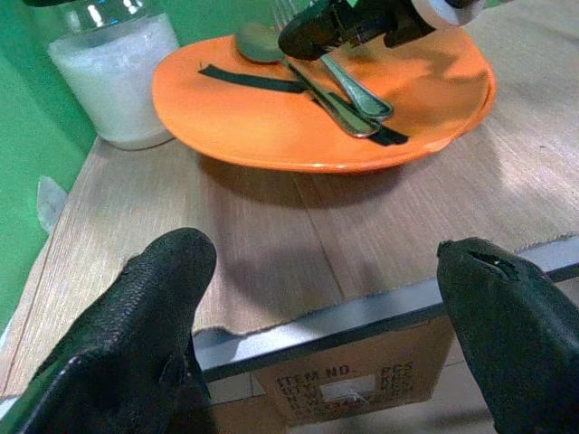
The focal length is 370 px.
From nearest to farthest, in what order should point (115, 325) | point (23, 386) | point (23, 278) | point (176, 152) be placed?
point (115, 325) → point (23, 386) → point (23, 278) → point (176, 152)

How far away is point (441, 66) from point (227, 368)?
0.760ft

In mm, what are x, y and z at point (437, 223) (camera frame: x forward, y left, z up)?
(225, -88, -5)

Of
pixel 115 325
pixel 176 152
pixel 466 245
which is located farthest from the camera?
pixel 176 152

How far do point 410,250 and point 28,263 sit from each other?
25.7 cm

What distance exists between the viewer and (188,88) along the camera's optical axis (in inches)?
9.98

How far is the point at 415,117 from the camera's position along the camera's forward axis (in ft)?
0.709

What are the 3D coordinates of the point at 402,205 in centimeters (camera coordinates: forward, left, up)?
(23.9, -7.0, 0.7)

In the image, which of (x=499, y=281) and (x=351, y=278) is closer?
(x=499, y=281)

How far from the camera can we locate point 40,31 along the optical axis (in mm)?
273

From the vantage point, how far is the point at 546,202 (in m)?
0.222

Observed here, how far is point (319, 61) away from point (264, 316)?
0.590ft

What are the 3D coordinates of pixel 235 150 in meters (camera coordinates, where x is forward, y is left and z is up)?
(0.193, 0.030, 0.034)

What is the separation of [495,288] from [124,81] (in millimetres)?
309

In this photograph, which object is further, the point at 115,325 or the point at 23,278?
the point at 23,278

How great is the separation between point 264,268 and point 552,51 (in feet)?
1.090

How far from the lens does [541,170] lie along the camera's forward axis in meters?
0.240

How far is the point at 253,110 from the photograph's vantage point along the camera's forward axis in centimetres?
24.0

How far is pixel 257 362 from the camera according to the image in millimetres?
192

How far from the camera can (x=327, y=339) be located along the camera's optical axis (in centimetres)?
19.3

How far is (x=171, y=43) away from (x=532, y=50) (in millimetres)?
331

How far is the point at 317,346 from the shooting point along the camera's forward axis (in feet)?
0.633
